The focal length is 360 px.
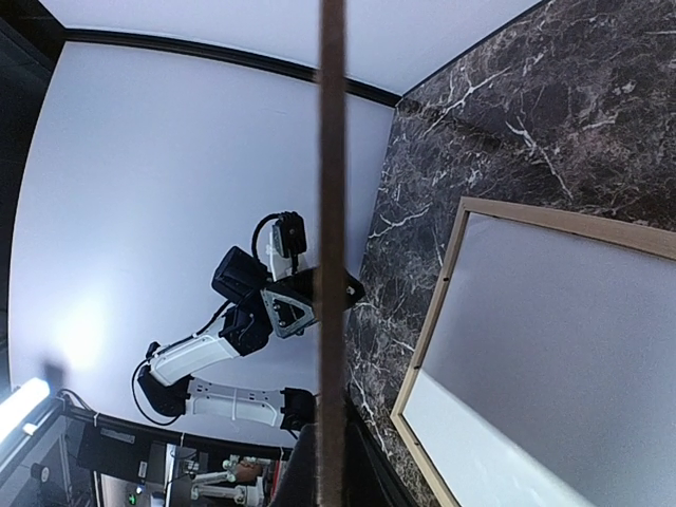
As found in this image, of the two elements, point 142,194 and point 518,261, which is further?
point 142,194

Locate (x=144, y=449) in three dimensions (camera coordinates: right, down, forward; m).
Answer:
(-0.588, 0.623, 0.937)

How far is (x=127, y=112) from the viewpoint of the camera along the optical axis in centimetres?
76.7

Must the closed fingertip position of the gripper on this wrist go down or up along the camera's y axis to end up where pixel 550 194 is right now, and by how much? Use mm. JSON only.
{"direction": "up", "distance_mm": 114}

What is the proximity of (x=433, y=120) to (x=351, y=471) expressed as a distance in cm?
67.4

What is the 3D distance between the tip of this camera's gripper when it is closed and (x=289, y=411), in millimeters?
613

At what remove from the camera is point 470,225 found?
444 mm

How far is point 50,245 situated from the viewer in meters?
0.746

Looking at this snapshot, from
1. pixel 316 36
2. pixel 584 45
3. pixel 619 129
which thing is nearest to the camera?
pixel 619 129

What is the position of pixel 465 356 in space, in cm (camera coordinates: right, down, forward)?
(16.2, 12.1, 39.5)

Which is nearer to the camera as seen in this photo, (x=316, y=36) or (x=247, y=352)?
(x=247, y=352)

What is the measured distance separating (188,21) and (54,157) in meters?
0.486

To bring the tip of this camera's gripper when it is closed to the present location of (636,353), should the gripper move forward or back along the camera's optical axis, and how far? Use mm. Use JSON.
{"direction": "forward", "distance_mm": 103}

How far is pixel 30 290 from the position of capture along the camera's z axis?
0.739 metres

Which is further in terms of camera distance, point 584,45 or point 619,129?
point 584,45

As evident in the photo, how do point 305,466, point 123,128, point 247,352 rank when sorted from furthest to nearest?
point 123,128
point 247,352
point 305,466

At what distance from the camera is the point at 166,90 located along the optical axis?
0.786m

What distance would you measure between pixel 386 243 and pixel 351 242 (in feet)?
0.518

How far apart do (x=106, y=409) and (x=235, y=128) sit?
0.837 meters

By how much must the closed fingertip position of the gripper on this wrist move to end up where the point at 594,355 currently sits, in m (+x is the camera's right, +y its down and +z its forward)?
(0.220, 0.032, 0.142)

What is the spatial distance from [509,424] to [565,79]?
0.373 meters

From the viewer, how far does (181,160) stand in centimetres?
81.4

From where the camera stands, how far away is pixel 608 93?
0.829 ft

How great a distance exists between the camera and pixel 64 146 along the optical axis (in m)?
0.733

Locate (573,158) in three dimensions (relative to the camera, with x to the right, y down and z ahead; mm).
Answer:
(247, -96, 299)

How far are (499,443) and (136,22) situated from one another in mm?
1053

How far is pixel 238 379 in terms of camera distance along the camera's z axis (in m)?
0.881
